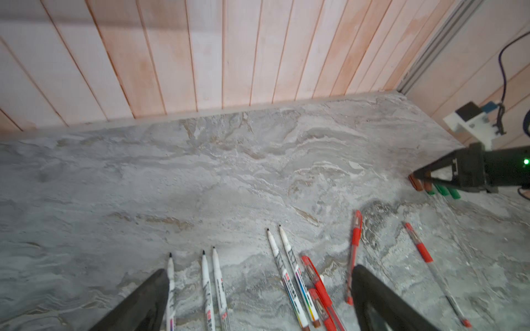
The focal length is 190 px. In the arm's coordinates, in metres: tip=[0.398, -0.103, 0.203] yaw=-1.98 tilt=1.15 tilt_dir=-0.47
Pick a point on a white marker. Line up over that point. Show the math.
White marker: pixel (221, 297)
Spot straight below the gripper: (239, 307)
Gap right in the image ~ -0.022 m
Gap up in the image ~ 0.009 m
Image right, in the arm's axes = (cos(yaw), sin(yaw)) = (cos(-1.98), sin(-1.98)) = (-0.398, -0.917)
Image up, in the arm's axes = (-sin(yaw), cos(yaw)) = (0.917, -0.398)
Move = gap right * image right + gap up * image up = -0.022 * (-0.398, -0.917) + 0.009 * (0.917, -0.398) = (0.017, 0.017) m
Target = tip + move = (0.398, -0.103) + (0.017, 0.017) = (0.415, -0.086) m
Distance to move = sqrt(0.017**2 + 0.017**2) = 0.024 m
Lined up to begin with (within 0.02 m)? 0.024 >= 0.02, so no
